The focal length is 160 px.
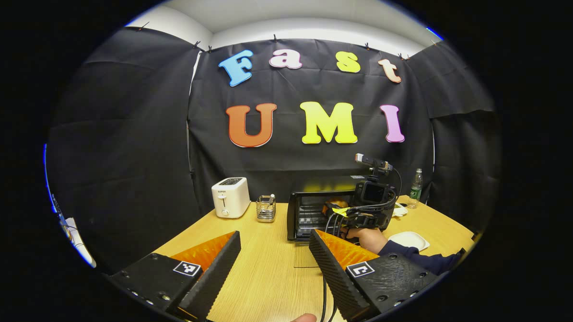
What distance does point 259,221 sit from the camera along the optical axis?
0.530m

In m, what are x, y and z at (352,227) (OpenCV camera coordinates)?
(0.145, 0.162, 0.281)

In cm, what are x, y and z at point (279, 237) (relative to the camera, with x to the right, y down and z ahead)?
(-2.0, 26.9, 42.2)

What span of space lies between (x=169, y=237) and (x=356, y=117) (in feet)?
4.512

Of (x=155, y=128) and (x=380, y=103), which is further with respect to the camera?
(x=380, y=103)

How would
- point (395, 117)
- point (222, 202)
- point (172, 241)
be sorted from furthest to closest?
point (395, 117) > point (222, 202) > point (172, 241)

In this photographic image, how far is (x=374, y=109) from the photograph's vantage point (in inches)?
32.11

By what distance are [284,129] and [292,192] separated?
0.555 m

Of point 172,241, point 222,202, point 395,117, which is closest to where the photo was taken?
point 172,241

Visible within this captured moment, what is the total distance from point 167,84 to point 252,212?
3.104 feet

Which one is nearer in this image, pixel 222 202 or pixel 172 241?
pixel 172 241

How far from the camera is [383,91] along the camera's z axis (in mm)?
810

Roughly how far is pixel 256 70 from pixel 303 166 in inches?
30.79

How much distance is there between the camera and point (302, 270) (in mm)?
268

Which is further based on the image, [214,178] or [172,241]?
[214,178]

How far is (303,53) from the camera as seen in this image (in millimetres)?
844

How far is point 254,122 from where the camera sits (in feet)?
2.823

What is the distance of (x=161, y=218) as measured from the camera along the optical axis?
559 millimetres

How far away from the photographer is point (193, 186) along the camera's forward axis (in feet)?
2.712

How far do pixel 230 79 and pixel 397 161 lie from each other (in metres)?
1.241

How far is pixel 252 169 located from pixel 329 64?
969 mm

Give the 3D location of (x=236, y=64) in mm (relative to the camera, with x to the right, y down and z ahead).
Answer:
(-341, -782, 840)

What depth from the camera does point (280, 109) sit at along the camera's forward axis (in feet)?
2.816
